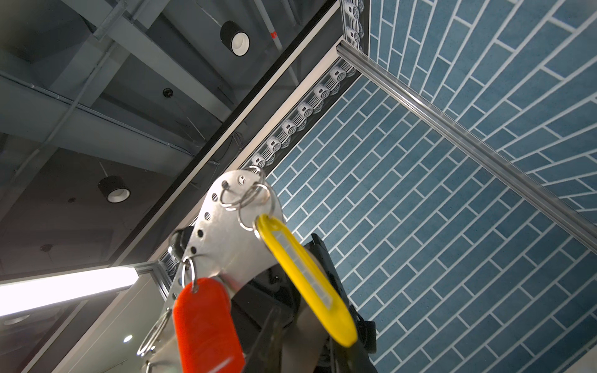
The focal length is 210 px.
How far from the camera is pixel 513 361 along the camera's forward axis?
0.504 meters

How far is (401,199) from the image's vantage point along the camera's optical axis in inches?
24.36

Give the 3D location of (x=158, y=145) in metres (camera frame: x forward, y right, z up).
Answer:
(1.976, -1.364, 0.433)

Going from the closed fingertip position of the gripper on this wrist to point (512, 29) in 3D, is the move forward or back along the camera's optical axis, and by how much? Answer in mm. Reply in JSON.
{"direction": "forward", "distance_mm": 242}

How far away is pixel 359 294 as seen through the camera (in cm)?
61.5

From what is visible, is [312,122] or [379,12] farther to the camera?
[312,122]

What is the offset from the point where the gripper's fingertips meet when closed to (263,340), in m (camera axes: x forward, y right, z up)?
(-0.022, -0.013, 0.004)

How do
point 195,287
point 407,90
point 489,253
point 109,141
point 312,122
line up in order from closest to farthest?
point 195,287 < point 489,253 < point 407,90 < point 312,122 < point 109,141

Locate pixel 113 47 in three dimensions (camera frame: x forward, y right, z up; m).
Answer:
(1.391, -1.254, 0.913)

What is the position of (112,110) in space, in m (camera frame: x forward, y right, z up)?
(1.739, -1.586, 0.654)

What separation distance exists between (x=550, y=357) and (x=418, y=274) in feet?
1.031

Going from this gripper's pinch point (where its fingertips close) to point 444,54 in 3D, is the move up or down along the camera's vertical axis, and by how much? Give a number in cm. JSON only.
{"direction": "up", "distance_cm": 34.0}

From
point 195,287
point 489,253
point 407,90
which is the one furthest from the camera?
point 407,90

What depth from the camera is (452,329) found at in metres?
0.545

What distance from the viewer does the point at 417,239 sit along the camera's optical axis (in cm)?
59.4

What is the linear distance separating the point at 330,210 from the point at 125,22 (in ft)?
5.584

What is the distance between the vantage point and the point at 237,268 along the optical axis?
0.326ft

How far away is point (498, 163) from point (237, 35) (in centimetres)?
163.2

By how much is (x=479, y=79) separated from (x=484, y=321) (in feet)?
1.773

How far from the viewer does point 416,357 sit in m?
0.558

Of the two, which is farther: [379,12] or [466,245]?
[466,245]

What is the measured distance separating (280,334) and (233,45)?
181.1 cm

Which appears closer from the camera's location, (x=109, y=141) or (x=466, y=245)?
(x=466, y=245)

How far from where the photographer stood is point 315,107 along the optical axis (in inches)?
28.44

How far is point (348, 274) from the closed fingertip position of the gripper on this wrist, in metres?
0.578

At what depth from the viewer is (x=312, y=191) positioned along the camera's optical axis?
692 millimetres

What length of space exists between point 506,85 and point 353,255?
0.497m
